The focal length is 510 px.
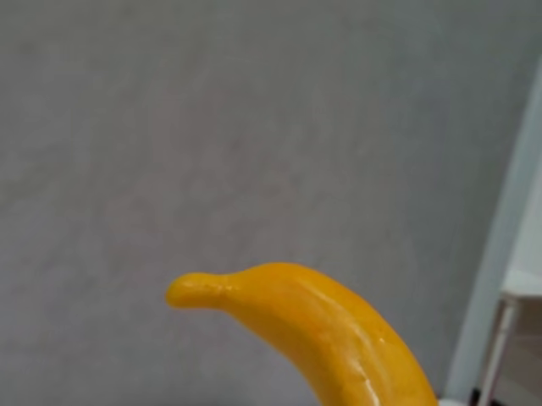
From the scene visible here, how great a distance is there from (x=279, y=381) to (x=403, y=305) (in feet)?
0.729

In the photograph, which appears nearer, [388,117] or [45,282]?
[45,282]

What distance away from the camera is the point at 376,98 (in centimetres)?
66.5

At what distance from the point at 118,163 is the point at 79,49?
115 millimetres

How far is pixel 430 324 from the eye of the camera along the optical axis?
0.820 meters

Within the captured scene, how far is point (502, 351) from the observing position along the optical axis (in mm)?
1698

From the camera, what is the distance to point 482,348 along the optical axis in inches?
34.99

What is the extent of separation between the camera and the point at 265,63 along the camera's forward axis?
58.4 cm

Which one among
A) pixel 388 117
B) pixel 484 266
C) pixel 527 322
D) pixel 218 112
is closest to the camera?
pixel 218 112

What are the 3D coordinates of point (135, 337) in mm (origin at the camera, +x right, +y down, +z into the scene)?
(-147, 150, 585)

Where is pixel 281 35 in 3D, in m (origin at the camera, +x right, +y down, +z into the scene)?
(0.018, -0.192, 0.584)

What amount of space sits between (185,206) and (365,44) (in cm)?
29.8

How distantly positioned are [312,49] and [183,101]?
0.554ft

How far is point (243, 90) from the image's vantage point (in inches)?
22.77

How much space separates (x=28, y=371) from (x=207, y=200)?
10.10 inches

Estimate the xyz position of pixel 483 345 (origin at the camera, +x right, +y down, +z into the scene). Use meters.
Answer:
(0.373, 0.240, 0.889)

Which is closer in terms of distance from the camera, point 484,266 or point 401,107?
point 401,107

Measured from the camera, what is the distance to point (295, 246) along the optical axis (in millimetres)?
662

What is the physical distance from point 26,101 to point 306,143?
0.311 meters

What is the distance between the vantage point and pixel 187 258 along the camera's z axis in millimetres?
594

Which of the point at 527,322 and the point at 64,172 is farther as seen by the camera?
the point at 527,322

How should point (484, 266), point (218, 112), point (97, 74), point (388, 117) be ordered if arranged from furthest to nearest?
point (484, 266) > point (388, 117) > point (218, 112) > point (97, 74)

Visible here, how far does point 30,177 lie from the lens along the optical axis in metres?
0.497
